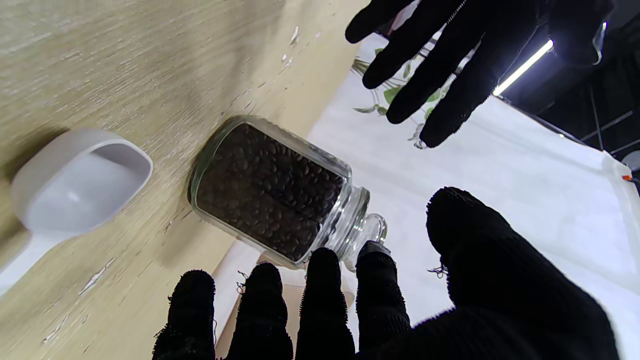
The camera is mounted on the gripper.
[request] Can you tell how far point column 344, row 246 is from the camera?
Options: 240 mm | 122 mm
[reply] 240 mm
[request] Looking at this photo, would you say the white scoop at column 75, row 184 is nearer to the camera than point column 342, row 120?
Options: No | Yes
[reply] Yes
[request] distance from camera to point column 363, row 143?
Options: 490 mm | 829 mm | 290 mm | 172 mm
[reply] 829 mm
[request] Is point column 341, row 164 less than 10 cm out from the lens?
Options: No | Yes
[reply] No
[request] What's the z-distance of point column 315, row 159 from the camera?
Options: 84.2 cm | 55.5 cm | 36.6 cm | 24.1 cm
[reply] 24.1 cm
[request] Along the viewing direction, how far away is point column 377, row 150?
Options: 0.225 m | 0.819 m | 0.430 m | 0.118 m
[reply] 0.819 m
